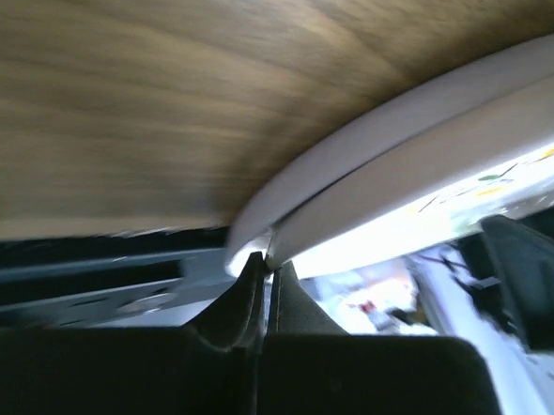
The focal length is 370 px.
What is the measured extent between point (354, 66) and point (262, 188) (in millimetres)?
59

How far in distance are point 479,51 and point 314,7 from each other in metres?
0.05

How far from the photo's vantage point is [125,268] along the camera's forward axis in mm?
169

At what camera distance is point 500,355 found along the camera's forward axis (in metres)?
0.78

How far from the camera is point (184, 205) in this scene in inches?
4.80

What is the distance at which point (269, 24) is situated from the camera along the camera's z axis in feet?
0.20

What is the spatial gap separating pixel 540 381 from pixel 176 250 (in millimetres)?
516

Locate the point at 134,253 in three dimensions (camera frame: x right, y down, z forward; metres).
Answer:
(-0.061, 0.020, 0.160)

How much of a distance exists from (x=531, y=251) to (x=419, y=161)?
0.16 meters

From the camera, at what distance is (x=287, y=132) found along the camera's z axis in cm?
9.9

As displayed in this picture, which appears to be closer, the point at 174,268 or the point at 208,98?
the point at 208,98

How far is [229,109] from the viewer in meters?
0.08

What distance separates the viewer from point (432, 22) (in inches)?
2.95

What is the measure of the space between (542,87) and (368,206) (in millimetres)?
44

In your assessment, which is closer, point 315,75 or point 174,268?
point 315,75

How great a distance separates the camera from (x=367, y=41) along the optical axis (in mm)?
74

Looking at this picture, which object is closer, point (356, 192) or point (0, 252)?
point (356, 192)

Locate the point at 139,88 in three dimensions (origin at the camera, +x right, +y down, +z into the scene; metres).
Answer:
(-0.025, -0.021, 0.067)

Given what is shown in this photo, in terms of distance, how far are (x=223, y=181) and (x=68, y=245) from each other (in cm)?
6.8

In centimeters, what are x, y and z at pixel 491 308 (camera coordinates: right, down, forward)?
(29.4, 13.8, 48.9)

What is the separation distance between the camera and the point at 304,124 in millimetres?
98

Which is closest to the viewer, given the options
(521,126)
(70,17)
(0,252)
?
(70,17)

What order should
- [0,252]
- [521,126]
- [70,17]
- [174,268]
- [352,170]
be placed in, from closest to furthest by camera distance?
[70,17] < [521,126] < [352,170] < [0,252] < [174,268]
